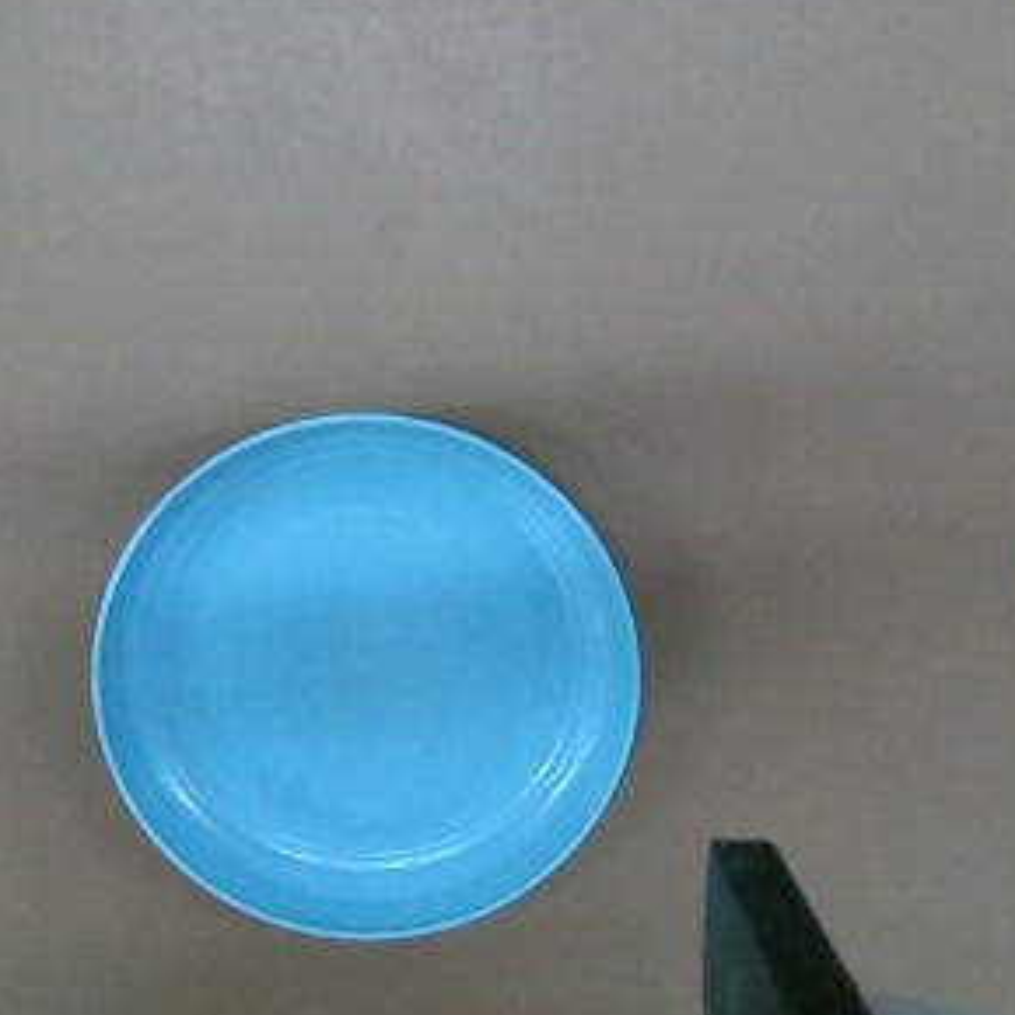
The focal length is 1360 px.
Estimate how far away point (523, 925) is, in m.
0.52
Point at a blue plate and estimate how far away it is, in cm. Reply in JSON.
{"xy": [365, 677], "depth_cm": 50.7}
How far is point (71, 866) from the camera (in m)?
0.52
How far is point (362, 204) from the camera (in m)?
0.49
